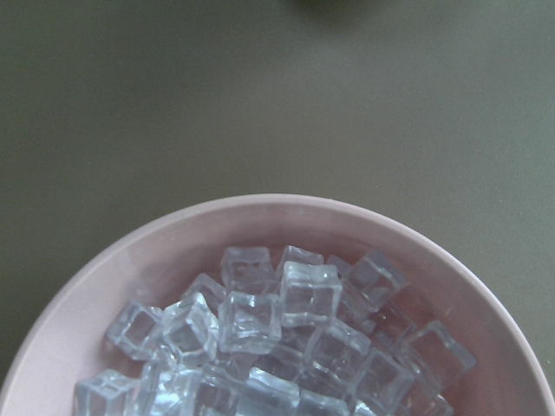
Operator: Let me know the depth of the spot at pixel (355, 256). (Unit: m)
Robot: 0.19 meters
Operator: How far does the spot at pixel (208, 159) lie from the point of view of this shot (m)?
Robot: 0.24 meters
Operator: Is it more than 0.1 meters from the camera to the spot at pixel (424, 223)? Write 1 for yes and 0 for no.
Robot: 1
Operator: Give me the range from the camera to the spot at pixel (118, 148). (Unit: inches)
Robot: 10 inches
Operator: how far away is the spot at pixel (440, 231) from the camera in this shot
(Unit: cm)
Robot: 24 centimeters
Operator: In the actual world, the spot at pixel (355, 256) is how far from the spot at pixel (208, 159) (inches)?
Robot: 4 inches
